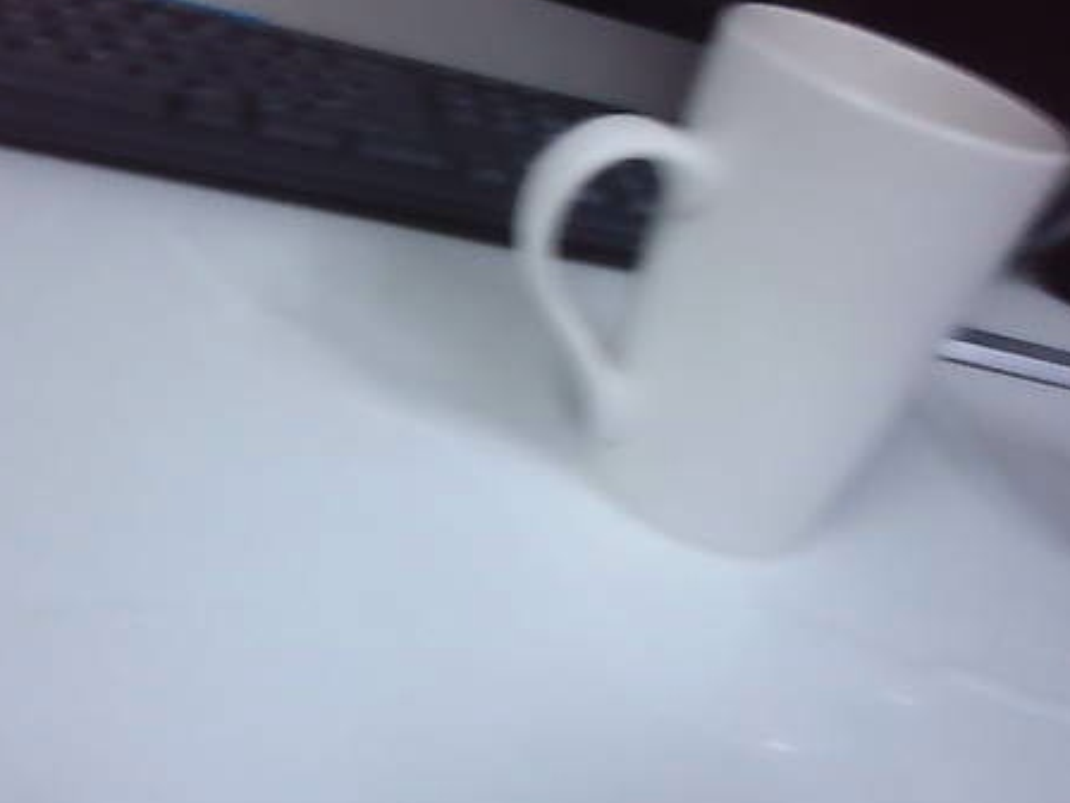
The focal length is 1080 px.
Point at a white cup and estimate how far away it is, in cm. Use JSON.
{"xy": [851, 178], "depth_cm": 22.9}
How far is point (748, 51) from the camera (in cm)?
23.8
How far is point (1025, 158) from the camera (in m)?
0.225
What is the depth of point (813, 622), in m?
0.288
